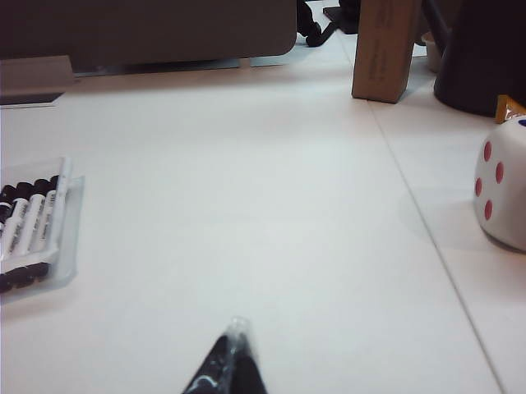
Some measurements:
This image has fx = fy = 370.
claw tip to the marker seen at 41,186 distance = 37.0 centimetres
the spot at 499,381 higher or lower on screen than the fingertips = lower
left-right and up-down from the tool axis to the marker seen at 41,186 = 23.0 centimetres to the left; 11.3 centimetres down
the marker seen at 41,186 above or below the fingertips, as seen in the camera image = above
